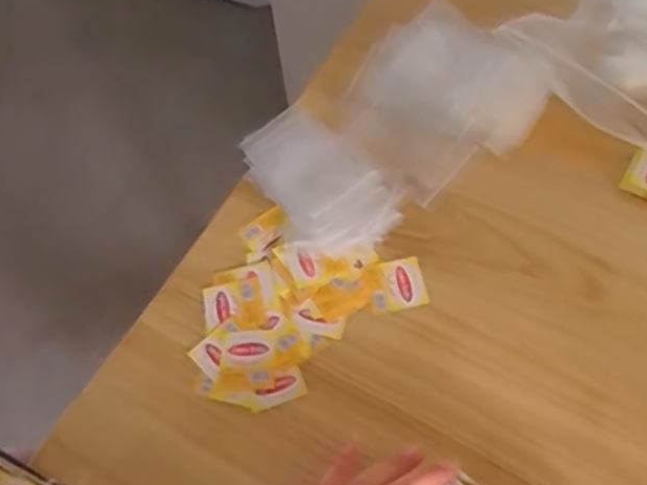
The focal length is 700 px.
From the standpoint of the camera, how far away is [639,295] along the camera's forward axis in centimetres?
49.5

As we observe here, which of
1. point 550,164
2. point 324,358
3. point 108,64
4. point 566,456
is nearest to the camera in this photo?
point 566,456

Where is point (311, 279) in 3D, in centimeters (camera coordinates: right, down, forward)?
(-0.9, 2.8, 52.0)

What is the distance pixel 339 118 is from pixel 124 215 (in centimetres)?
91.7

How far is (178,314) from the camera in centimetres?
51.9

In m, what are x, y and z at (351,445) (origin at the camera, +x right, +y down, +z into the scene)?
(0.018, 0.127, 0.435)

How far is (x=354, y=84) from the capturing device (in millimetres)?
588

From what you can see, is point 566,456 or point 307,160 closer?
point 566,456

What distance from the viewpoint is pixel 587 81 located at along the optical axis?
542 mm

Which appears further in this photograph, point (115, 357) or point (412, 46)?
point (412, 46)

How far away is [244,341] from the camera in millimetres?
502

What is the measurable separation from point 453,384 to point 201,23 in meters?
1.167

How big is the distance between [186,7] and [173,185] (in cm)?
36.5

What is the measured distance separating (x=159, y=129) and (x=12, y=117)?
0.284 metres

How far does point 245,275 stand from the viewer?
52.9 centimetres

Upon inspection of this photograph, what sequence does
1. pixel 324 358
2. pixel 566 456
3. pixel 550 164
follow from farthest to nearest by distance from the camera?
pixel 550 164, pixel 324 358, pixel 566 456

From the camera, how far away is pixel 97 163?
4.736 ft

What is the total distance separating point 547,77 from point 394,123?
0.127 metres

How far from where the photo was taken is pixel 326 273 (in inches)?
20.49

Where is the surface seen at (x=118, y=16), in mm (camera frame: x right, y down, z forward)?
(-406, -449, 1427)

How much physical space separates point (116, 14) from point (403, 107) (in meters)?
1.038

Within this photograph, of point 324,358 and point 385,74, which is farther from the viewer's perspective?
point 385,74

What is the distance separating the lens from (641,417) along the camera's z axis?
0.455 m
